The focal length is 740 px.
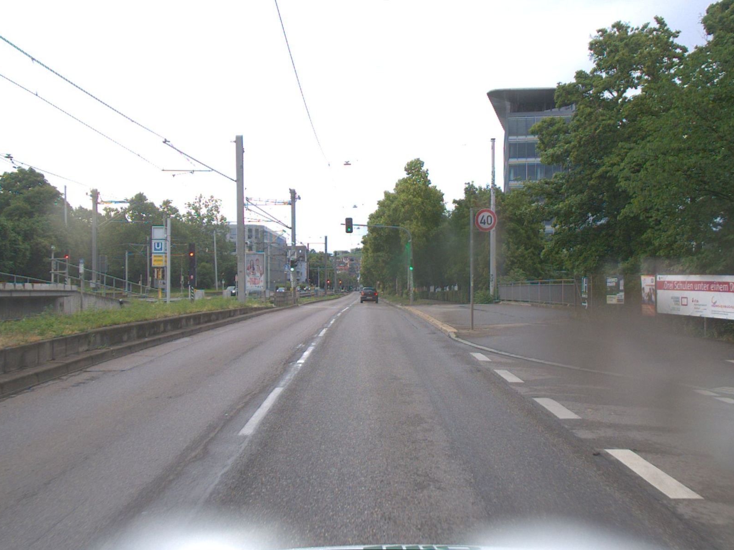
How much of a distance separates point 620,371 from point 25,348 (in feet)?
30.9

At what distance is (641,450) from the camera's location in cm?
668

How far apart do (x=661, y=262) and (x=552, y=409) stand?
52.4ft

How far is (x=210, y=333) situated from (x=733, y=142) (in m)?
13.8

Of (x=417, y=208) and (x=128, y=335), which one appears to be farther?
(x=417, y=208)

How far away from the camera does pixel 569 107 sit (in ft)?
91.3

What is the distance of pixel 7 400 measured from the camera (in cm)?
910

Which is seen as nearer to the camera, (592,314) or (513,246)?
(592,314)

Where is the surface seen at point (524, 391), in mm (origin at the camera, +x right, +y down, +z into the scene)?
(2187, 1542, 10281)

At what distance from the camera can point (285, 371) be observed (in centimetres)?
1184

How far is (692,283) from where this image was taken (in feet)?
62.6

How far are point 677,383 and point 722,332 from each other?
7.76 meters

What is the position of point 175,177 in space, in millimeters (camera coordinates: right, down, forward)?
(-8392, -4064, 32591)

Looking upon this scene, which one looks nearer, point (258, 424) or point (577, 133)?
point (258, 424)

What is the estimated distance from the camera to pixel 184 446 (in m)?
6.83

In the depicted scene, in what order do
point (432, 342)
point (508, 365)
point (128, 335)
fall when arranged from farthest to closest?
point (432, 342)
point (128, 335)
point (508, 365)

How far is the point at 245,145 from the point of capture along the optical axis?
3308 centimetres

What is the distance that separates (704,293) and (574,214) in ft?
26.0

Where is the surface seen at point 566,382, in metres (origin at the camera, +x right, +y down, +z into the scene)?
(3.06, 1.57, 11.32)

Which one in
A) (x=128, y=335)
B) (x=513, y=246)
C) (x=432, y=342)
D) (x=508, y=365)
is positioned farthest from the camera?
(x=513, y=246)

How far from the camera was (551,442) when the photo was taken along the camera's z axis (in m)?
7.04

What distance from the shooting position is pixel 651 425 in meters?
7.94

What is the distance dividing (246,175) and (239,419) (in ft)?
85.6
